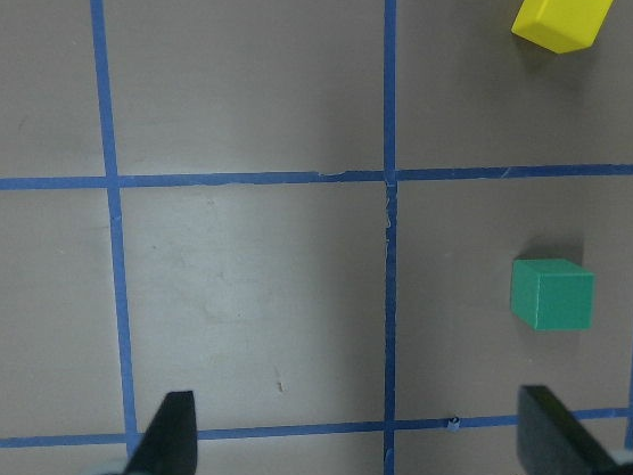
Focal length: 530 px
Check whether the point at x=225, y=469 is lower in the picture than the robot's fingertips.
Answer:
Yes.
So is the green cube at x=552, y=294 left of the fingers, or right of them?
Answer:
Right, that's it.
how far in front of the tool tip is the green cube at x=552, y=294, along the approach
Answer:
About 27.5cm along the axis.
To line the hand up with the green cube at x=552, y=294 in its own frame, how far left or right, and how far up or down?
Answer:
Shift 18.8cm right and 4.2cm down.
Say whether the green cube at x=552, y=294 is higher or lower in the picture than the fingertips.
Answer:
The green cube at x=552, y=294 is higher in the picture.
